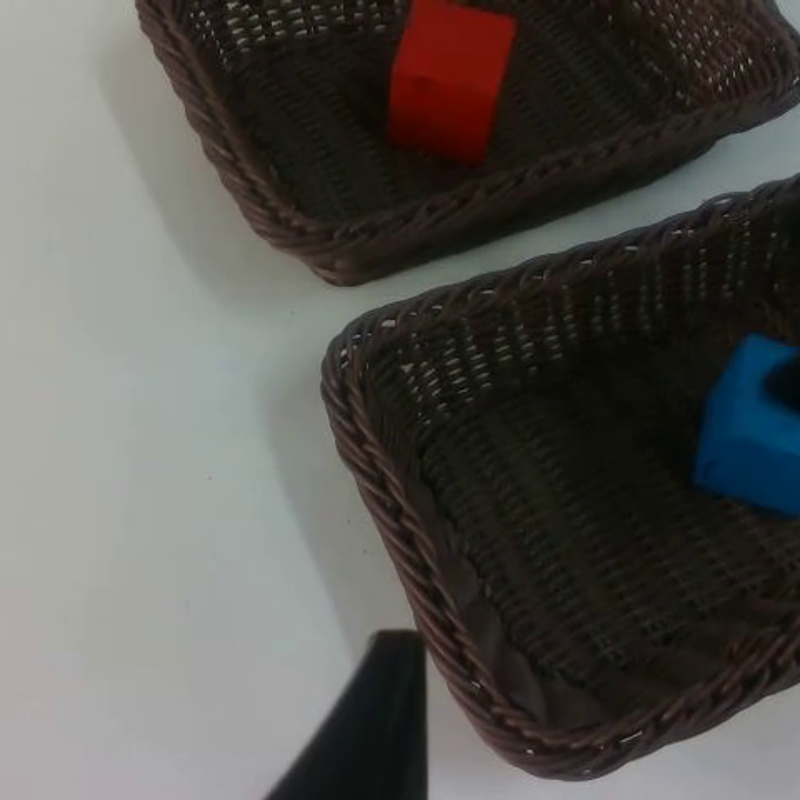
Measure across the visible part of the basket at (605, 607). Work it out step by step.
Real size ≈ 19.5 cm
Edges: (612, 241), (764, 696)
Apparent size = √((764 − 612)² + (696 − 241)²) = 480 px
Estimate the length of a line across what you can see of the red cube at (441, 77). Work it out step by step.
Real size ≈ 4.9 cm
Edges: (394, 66), (498, 92)
Apparent size = √((498 − 394)² + (92 − 66)²) = 107 px
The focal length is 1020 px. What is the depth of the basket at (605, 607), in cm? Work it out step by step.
Distance = focal length × real size / apparent size = 1020 × 19.5 / 480 = 41.4 cm
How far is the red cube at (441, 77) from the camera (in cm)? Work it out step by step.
Distance = focal length × real size / apparent size = 1020 × 4.9 / 107 = 46.7 cm
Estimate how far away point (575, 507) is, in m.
0.433
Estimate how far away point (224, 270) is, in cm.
48.7
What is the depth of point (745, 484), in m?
0.428
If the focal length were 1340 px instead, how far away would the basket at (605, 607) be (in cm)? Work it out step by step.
Distance = focal length × real size / apparent size = 1340 × 19.5 / 480 = 54.4 cm
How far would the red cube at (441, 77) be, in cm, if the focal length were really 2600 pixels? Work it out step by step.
Distance = focal length × real size / apparent size = 2600 × 4.9 / 107 = 119.1 cm
